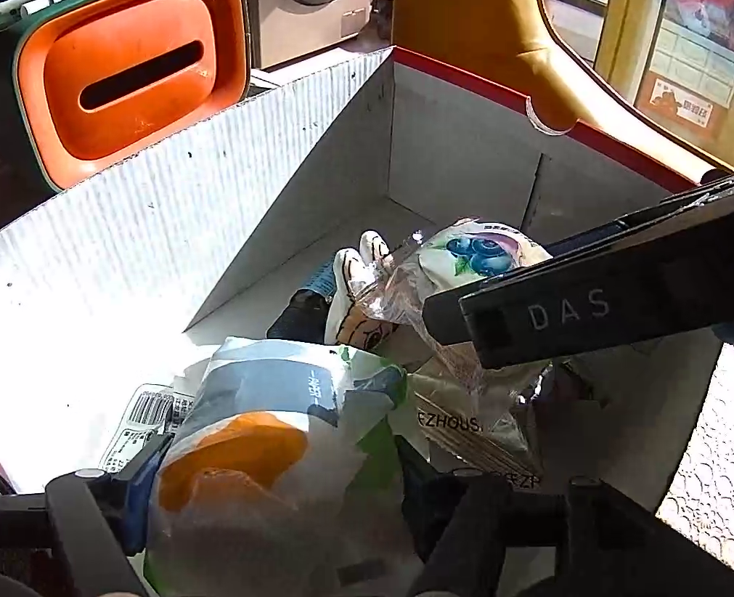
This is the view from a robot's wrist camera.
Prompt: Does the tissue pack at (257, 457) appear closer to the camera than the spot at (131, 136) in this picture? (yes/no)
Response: Yes.

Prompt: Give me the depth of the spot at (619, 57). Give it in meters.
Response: 0.834m.

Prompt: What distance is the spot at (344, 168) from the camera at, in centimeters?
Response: 30.8cm.

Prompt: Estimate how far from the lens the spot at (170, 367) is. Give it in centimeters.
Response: 25.2cm.

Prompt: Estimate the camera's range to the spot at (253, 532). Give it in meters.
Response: 0.101m.

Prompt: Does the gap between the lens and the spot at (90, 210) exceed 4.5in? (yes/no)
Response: Yes.

